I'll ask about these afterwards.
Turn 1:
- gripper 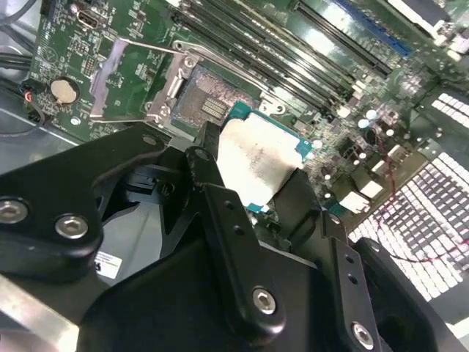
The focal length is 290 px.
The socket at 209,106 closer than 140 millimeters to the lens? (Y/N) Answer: N
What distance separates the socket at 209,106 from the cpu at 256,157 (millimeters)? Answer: 115
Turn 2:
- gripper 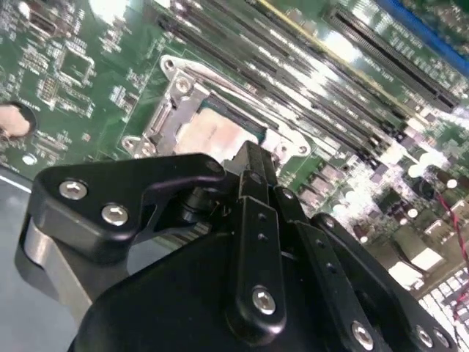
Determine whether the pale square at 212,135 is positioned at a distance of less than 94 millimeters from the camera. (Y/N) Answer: N
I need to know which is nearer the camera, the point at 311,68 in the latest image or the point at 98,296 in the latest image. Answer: point at 98,296 in the latest image
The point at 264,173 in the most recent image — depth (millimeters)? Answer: 138
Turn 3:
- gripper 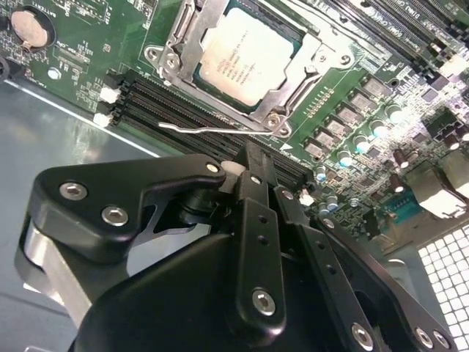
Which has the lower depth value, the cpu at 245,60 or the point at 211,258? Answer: point at 211,258
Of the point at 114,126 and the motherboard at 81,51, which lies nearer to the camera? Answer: motherboard at 81,51
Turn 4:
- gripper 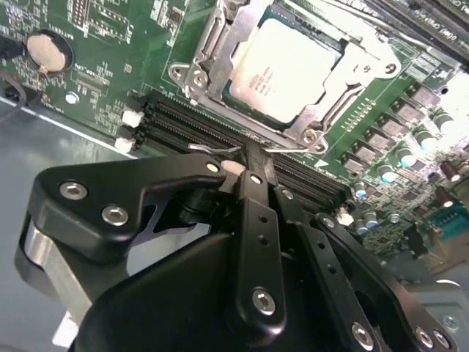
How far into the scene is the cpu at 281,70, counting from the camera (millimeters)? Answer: 144
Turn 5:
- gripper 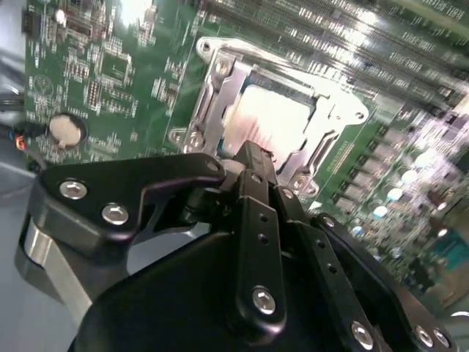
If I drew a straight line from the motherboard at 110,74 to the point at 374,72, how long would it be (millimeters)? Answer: 147
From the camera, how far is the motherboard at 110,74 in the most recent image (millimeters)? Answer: 168
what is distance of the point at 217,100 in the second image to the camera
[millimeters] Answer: 167
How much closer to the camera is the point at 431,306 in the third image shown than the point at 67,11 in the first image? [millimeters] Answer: 35
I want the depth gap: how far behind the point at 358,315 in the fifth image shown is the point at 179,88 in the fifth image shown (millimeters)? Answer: 98
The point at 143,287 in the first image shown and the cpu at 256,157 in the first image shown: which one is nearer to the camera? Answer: point at 143,287 in the first image shown
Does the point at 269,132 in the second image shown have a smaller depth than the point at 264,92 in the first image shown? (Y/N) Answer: Y
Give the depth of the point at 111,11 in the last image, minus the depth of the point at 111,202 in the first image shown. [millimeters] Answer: 55
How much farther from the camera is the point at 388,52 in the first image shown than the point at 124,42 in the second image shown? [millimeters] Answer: 60
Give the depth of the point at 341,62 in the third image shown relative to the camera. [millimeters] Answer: 160
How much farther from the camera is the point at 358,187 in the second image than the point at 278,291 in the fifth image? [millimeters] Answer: 130
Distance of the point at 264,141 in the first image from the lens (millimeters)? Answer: 139
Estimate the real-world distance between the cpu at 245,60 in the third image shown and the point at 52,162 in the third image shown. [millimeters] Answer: 127
